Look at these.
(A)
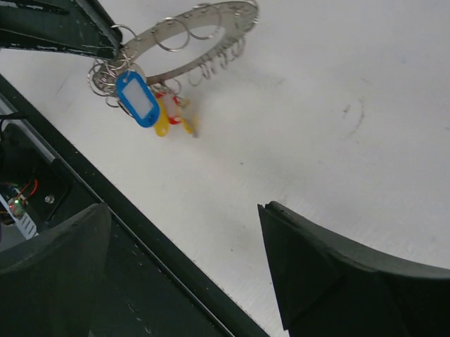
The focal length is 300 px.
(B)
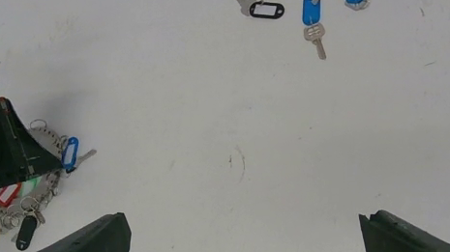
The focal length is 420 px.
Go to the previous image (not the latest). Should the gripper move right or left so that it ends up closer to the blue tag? Left
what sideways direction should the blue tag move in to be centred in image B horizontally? Left
